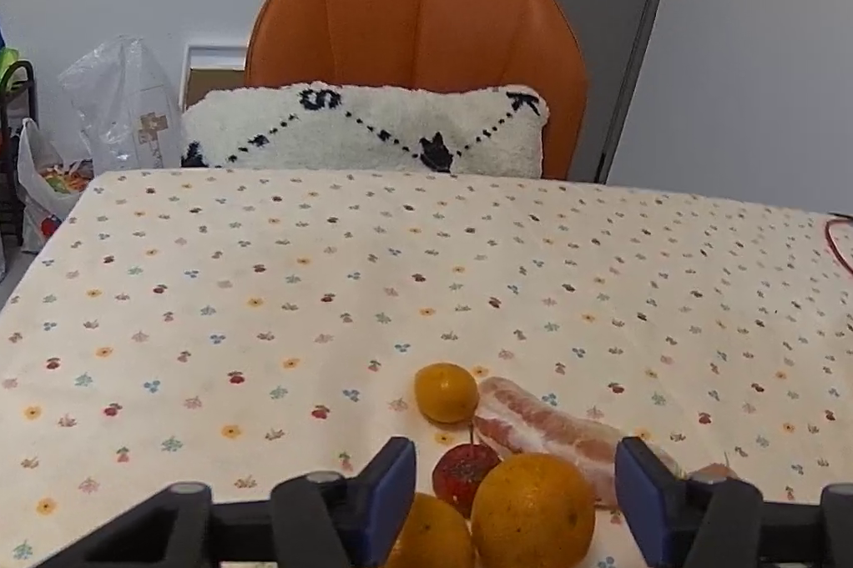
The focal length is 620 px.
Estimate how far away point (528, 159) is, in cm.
81.7
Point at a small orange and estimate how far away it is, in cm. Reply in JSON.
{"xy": [445, 388], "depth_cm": 24.3}
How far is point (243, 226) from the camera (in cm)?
34.2
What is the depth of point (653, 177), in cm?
185.8
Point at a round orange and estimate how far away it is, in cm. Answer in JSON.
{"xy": [533, 512], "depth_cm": 18.0}
